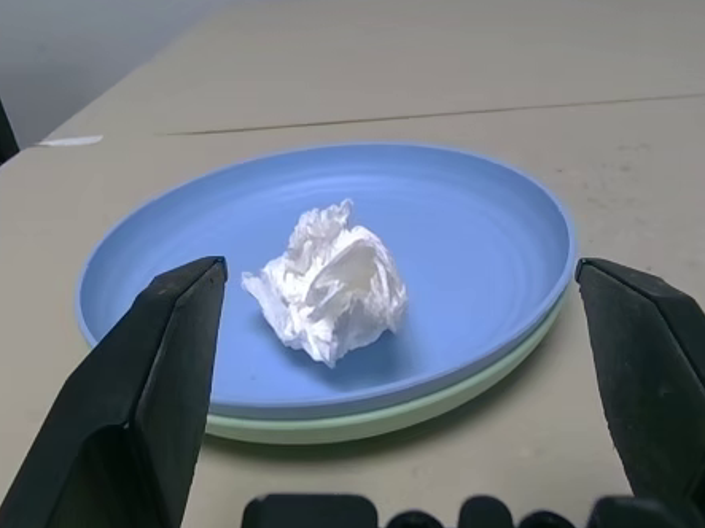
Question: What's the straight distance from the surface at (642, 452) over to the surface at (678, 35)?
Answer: Approx. 0.628 m

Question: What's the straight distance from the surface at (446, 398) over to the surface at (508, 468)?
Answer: Approx. 0.031 m

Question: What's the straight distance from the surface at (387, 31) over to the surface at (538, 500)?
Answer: Approx. 0.715 m

